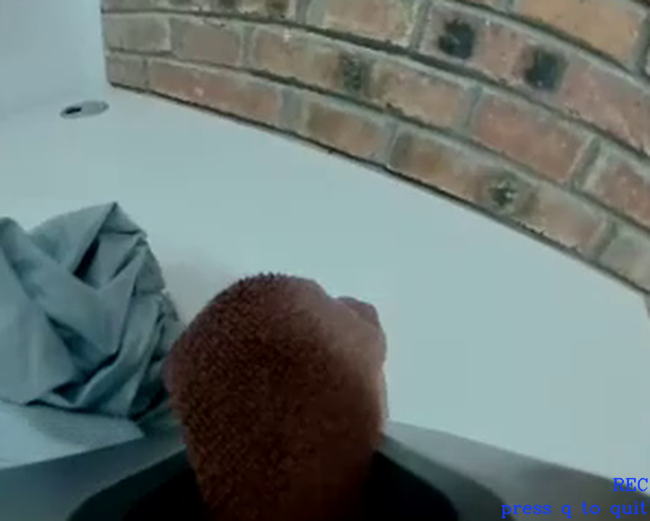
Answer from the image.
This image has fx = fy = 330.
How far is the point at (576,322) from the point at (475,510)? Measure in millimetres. 270 mm
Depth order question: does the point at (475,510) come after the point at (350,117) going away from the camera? No
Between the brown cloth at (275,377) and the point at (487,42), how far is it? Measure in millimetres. 319 mm
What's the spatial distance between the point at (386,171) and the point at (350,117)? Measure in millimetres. 70 mm
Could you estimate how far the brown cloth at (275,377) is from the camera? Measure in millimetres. 68 mm
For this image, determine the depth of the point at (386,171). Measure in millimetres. 359 mm
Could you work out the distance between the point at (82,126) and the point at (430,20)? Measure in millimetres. 409 mm
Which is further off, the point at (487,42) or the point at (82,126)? The point at (82,126)
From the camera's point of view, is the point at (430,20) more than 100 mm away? Yes
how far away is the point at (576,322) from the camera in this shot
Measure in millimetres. 249 mm
